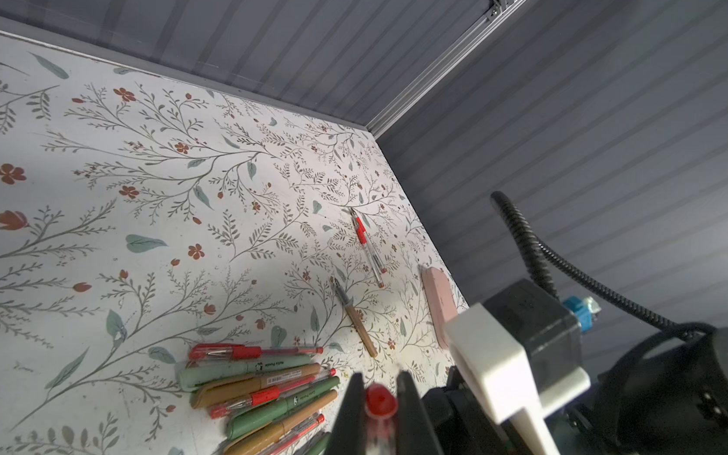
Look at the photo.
Operator: Between the surface at (57, 409) and the surface at (488, 89), what's the distance? Roughly is fine.
Robot: Approximately 88 cm
Operator: How far does the camera sit from the surface at (535, 340)? Roughly is fine.
Robot: Approximately 10 cm
Operator: How far is the surface at (57, 409) from me, looking through this camera? Roughly is fine.
Robot: Approximately 21 cm
